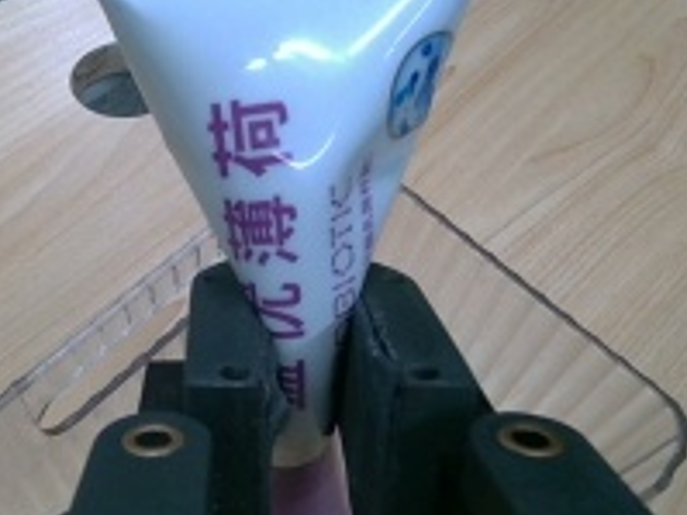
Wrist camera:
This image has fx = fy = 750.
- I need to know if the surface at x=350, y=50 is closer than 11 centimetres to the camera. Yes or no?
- Yes.
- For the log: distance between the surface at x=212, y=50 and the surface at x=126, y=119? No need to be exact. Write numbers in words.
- Twenty-five centimetres.
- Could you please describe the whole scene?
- A dark gripper is holding a shiny white tube with purple Chinese characters and a blue oval emblem, its purple end pointing down. Behind it, a clear ribbed plastic container rests on a light wood-grain surface. There is also a round hole in the surface towards the upper left.
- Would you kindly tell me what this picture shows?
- The picture shows a dark gripper holding a white tube with purple lettering above a clear plastic container on a wood-grain surface.
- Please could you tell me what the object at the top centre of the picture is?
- A white tube with purple lettering
